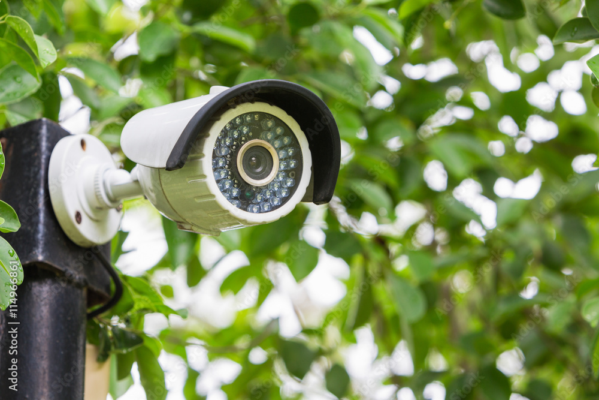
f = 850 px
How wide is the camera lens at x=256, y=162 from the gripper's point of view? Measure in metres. 0.055 m
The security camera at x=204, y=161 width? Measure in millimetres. 77 mm
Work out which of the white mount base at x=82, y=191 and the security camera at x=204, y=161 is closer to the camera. The security camera
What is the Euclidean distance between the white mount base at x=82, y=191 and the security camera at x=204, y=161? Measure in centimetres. 11.0 cm
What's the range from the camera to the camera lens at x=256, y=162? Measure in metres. 0.469 m
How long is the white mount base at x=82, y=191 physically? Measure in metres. 0.068 m
